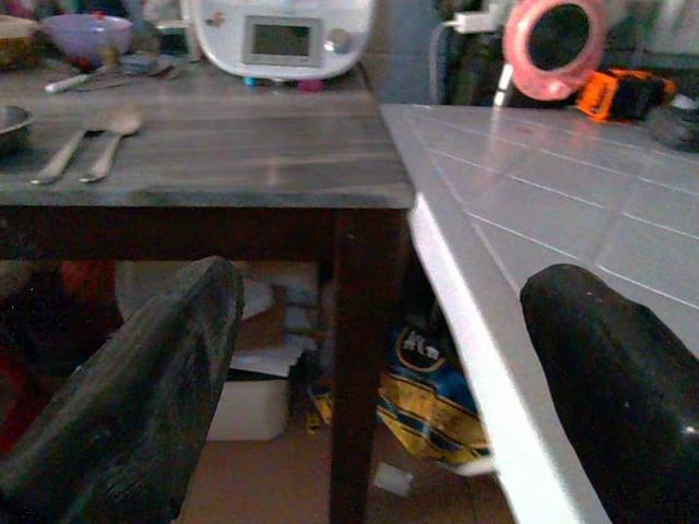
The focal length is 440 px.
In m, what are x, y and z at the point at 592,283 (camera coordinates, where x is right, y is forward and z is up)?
(0.048, 0.086, -0.005)

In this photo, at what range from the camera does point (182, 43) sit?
0.812 metres

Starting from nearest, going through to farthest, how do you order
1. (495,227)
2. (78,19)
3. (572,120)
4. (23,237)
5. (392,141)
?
1. (495,227)
2. (23,237)
3. (392,141)
4. (572,120)
5. (78,19)

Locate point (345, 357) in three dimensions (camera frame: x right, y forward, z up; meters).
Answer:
(-0.001, 0.509, -0.118)

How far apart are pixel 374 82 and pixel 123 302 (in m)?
0.670

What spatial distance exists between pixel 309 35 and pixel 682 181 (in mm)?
523

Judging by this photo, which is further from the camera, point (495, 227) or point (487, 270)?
point (495, 227)

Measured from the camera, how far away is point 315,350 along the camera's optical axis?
0.864m

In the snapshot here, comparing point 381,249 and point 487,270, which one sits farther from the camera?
point 381,249

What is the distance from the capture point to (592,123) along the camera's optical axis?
589 mm

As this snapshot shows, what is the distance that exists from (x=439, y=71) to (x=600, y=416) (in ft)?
3.024

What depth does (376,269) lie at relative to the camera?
0.430 m

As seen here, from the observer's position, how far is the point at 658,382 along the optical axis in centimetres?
6.2

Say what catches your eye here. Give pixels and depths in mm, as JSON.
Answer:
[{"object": "table leg", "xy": [360, 349], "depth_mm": 502}]

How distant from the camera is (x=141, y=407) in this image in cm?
5.9

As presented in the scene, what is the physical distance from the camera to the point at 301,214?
383 mm

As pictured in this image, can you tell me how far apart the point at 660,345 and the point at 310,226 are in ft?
1.109

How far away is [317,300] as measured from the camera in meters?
0.940
